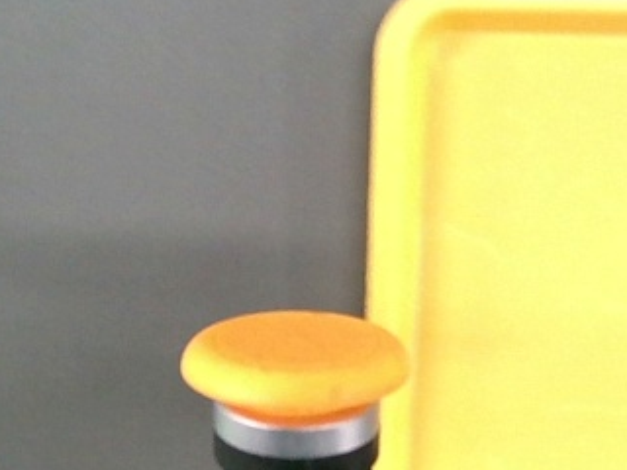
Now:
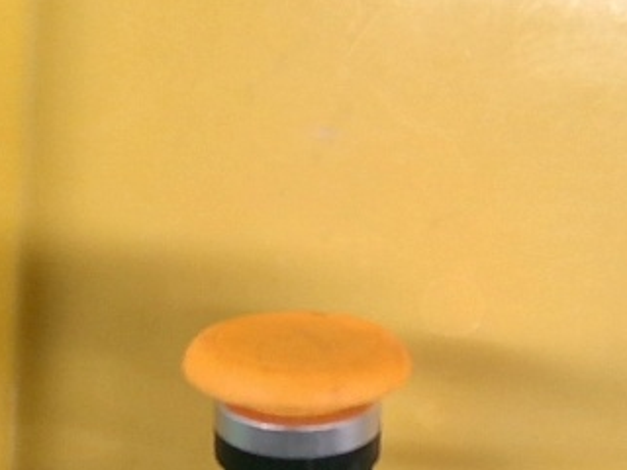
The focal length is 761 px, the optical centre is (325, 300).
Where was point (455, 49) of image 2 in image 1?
[613, 139]
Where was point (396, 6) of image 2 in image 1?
[585, 124]
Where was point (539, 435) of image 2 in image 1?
out of view
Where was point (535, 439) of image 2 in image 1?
out of view
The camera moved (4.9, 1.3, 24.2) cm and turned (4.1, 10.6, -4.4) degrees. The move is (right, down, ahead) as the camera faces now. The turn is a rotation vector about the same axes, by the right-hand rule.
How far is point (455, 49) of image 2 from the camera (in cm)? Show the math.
Same point in image 1: (613, 139)
Lens distortion: small
With the camera's turn undone = (613, 139) rotated by (-4.1, -10.6, 4.4) degrees = (467, 218)
Shift in y = 218 - 49 = 169 px
Pixels from centre = 218 - 300 = -82 px
Depth = (focal length · move down - pixels from centre · move ahead) / shift = (761 · 1.3 - (-82) · 24.2) / 169 = (989.3 - (-1984.4)) / 169 = 2973.7 / 169 = 17.6 cm
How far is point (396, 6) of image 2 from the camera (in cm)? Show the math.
Same point in image 1: (585, 124)
Lens distortion: small
With the camera's turn undone = (585, 124) rotated by (-4.1, -10.6, 4.4) degrees = (443, 201)
Shift in y = 201 - 6 = 195 px
Pixels from centre = 201 - 300 = -99 px
Depth = (focal length · move down - pixels from centre · move ahead) / shift = (761 · 1.3 - (-99) · 24.2) / 195 = (989.3 - (-2395.8)) / 195 = 3385.1 / 195 = 17.4 cm
